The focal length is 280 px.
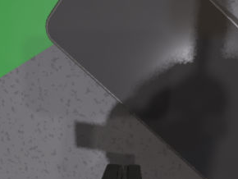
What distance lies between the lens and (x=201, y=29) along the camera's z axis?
0.131 metres

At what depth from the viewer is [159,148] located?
0.160m

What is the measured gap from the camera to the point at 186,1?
0.130 metres

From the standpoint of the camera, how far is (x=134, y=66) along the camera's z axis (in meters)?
0.144

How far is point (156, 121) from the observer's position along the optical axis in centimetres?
14.8

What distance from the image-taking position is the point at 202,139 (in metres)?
0.143

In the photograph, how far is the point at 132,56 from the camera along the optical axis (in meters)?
0.143

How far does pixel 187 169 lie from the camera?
0.158 m

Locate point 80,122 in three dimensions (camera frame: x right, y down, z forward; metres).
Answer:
(-0.023, 0.020, 0.170)

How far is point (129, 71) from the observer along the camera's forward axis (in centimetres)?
14.6
